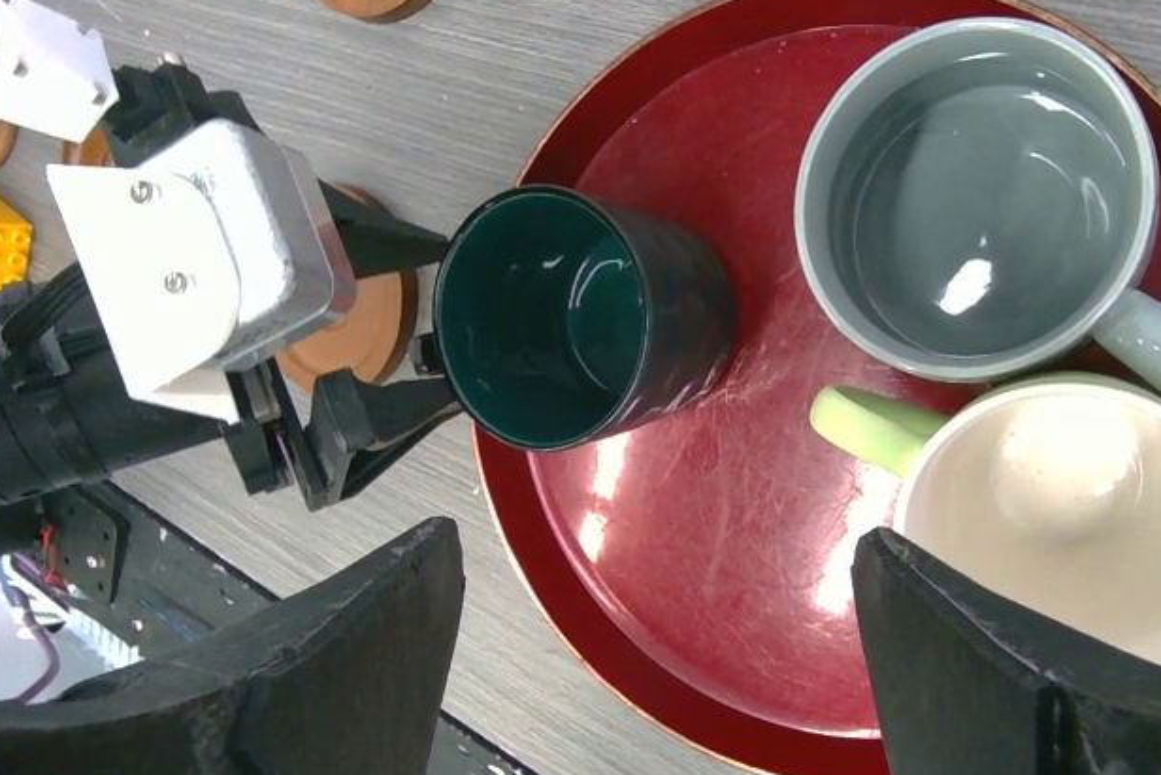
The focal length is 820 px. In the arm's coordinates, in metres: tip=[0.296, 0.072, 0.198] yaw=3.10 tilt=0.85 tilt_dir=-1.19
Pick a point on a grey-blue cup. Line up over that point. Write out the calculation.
Grey-blue cup: pixel (977, 195)
Going straight down, the gripper lands at: (864, 437)
Gap right in the picture ≈ 0.039 m
Gap up in the picture ≈ 0.087 m
Picture right, in the arm's axes = (cos(yaw), sin(yaw)) = (cos(3.10), sin(3.10)) = (-0.999, 0.042)
Picture up, in the arm's axes = (-sin(yaw), cos(yaw)) = (-0.042, -0.999)
Move = gap right × picture right + gap up × picture up = 0.039 × (-0.999, 0.042) + 0.087 × (-0.042, -0.999) = (-0.043, -0.085) m
New position = tip + move = (0.296, 0.072) + (-0.043, -0.085) = (0.253, -0.013) m
Length of the move = √((-0.043)² + (-0.085)²) = 0.095 m
Lined up to begin with (within 0.02 m)? 0.095 ≥ 0.02, so no
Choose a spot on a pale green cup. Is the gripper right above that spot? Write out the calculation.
Pale green cup: pixel (1080, 517)
Going straight down, the gripper lands at: (864, 437)
Gap right in the picture ≈ 0.078 m
Gap up in the picture ≈ -0.025 m
Picture right, in the arm's axes = (cos(yaw), sin(yaw)) = (cos(3.10), sin(3.10)) = (-0.999, 0.042)
Picture up, in the arm's axes = (-sin(yaw), cos(yaw)) = (-0.042, -0.999)
Move = gap right × picture right + gap up × picture up = 0.078 × (-0.999, 0.042) + (-0.025) × (-0.042, -0.999) = (-0.077, 0.028) m
New position = tip + move = (0.296, 0.072) + (-0.077, 0.028) = (0.219, 0.100) m
Length of the move = √((-0.077)² + 0.028²) = 0.082 m
Lined up (within 0.02 m)? 0.082 ≥ 0.02, so no
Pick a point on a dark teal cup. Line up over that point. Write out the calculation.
Dark teal cup: pixel (572, 319)
Going straight down, the gripper lands at: (864, 437)
Gap right in the picture ≈ -0.117 m
Gap up in the picture ≈ 0.046 m
Picture right, in the arm's axes = (cos(yaw), sin(yaw)) = (cos(3.10), sin(3.10)) = (-0.999, 0.042)
Picture up, in the arm's axes = (-sin(yaw), cos(yaw)) = (-0.042, -0.999)
Move = gap right × picture right + gap up × picture up = -0.117 × (-0.999, 0.042) + 0.046 × (-0.042, -0.999) = (0.115, -0.051) m
New position = tip + move = (0.296, 0.072) + (0.115, -0.051) = (0.411, 0.021) m
Length of the move = √(0.115² + (-0.051)²) = 0.126 m
Lined up to begin with (within 0.02 m)? 0.126 ≥ 0.02, so no
